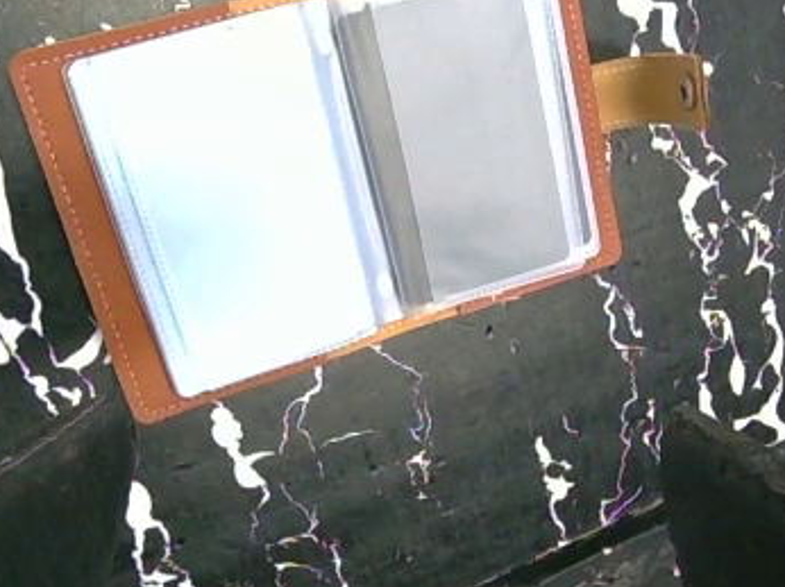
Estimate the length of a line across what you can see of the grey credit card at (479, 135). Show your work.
Actual size ~ 5.4 cm
Opposite edges: (366, 164), (544, 120)
Apparent size = sqrt((544 - 366)**2 + (164 - 120)**2) = 183 px
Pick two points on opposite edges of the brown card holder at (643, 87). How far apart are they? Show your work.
Actual size ~ 17.1 cm
Opposite edges: (71, 242), (622, 59)
Apparent size = sqrt((622 - 71)**2 + (242 - 59)**2) = 581 px
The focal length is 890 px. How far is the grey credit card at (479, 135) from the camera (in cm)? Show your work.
Depth = focal length * actual size / apparent size = 890 * 5.4 / 183 = 26.3 cm
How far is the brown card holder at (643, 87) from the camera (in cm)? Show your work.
Depth = focal length * actual size / apparent size = 890 * 17.1 / 581 = 26.2 cm
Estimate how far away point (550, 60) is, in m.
0.256
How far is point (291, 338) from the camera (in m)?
0.252
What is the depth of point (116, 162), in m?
0.228
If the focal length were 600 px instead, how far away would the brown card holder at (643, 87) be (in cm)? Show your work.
Depth = focal length * actual size / apparent size = 600 * 17.1 / 581 = 17.7 cm
